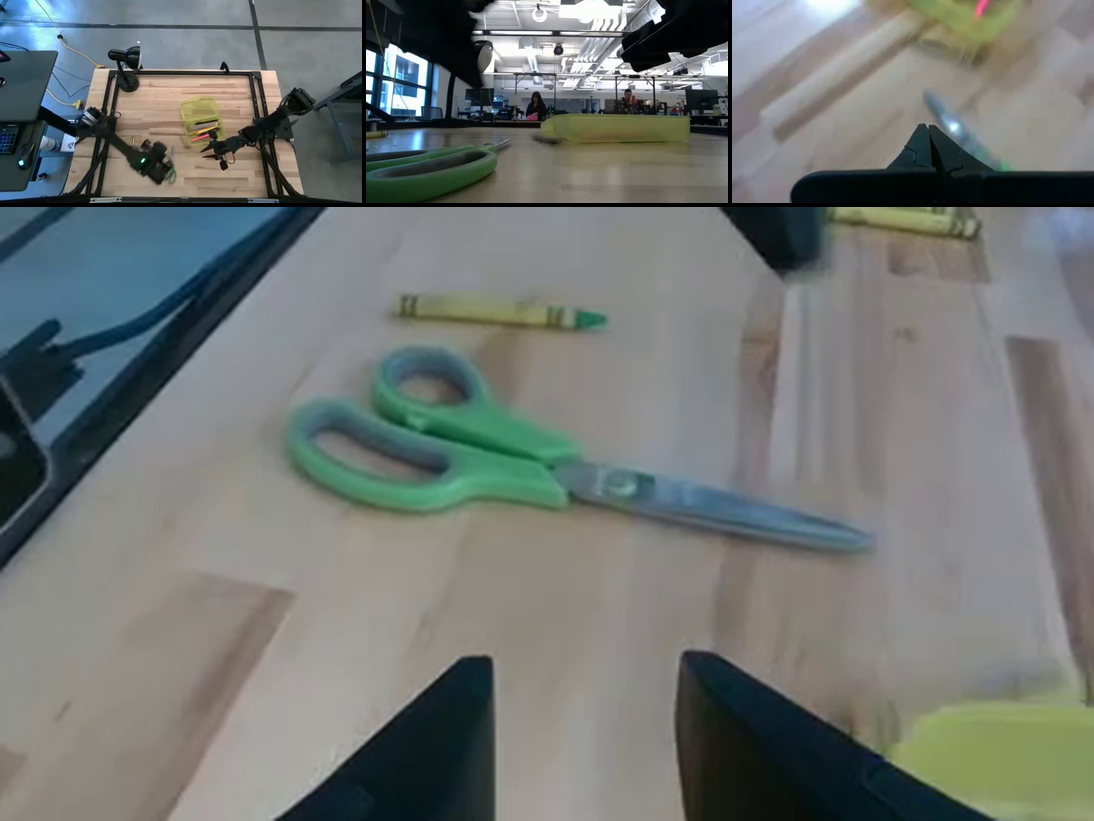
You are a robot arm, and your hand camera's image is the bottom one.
Prompt: How far forward of the tool tip is the scissors at <537, 461>, along the tool axis? Reply in plain English.
Response: Still 185 millimetres.

Prompt: Is the gripper lined up with the scissors at <537, 461> to within 10 millimetres?
Response: Nope

